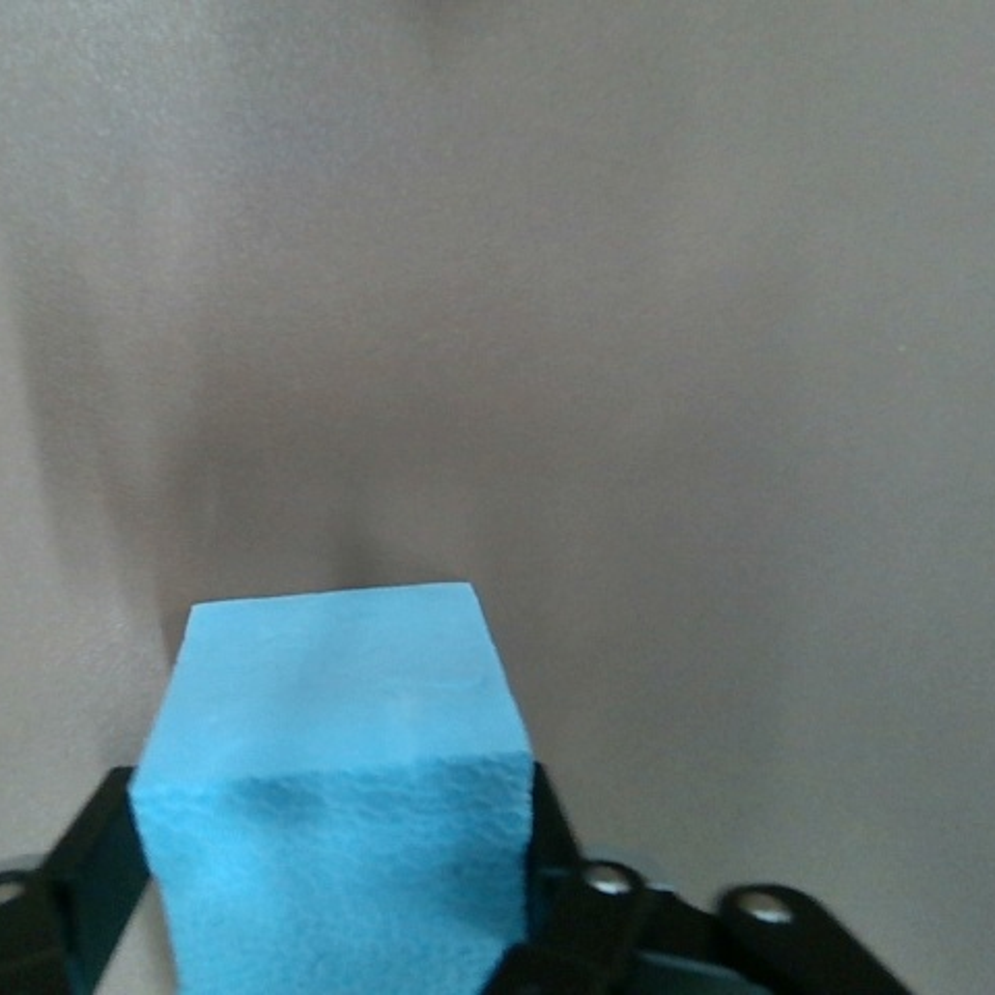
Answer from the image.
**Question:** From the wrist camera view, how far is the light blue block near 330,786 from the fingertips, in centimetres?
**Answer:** Something like 4.7 centimetres.

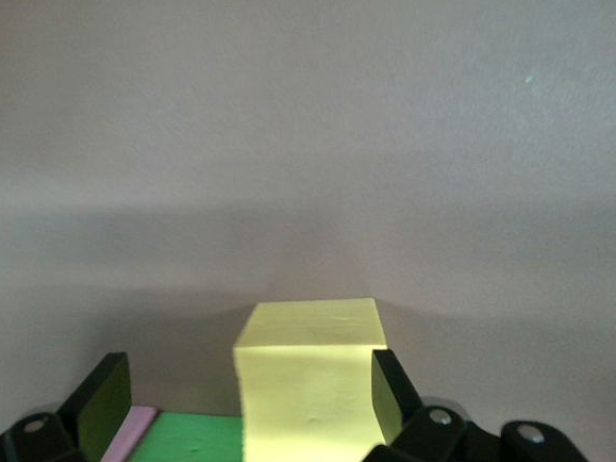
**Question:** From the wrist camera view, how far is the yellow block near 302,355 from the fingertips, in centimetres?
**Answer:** Something like 2.1 centimetres.

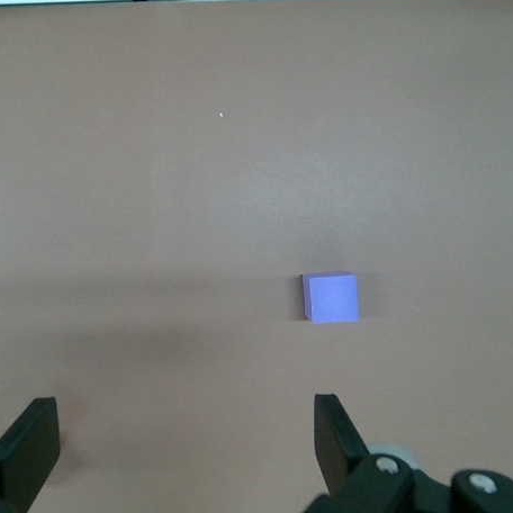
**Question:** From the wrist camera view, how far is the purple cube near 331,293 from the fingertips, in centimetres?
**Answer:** Something like 42.5 centimetres.

